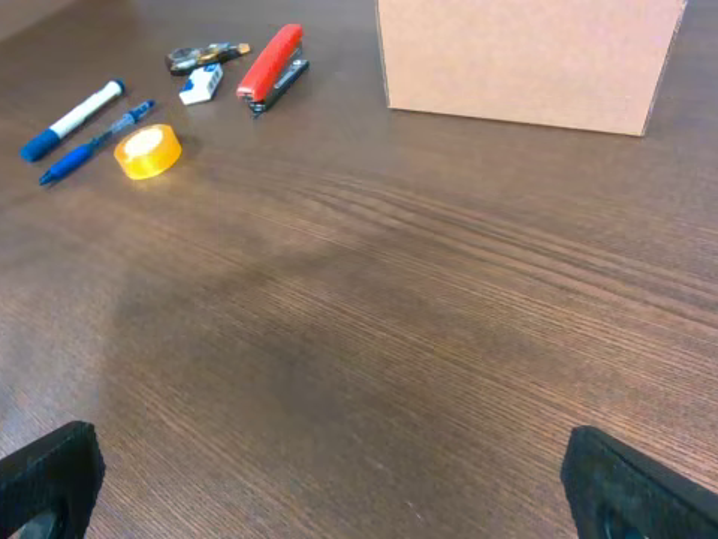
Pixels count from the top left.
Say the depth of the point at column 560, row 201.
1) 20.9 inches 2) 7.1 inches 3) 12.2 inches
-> 3
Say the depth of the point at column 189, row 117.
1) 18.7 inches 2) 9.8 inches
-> 1
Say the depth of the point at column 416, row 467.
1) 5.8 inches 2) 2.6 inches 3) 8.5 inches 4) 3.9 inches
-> 3
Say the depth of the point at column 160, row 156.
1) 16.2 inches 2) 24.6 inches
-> 1
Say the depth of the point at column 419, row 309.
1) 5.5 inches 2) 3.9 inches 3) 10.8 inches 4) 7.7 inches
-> 3
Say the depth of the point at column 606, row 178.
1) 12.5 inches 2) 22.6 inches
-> 1
